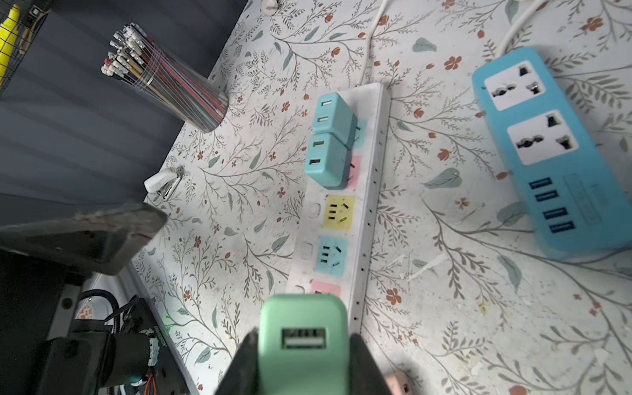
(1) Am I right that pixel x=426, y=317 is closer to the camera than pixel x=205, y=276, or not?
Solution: Yes.
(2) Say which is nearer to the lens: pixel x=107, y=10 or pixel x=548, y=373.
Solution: Pixel x=548, y=373.
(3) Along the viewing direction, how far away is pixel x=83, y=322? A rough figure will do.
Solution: About 36 cm.
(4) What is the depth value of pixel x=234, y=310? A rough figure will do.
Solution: About 38 cm.
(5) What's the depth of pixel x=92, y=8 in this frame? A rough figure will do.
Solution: About 48 cm.
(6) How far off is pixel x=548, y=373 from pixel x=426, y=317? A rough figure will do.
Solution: About 8 cm.
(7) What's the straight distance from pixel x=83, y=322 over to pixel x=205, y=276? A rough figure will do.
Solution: About 15 cm.
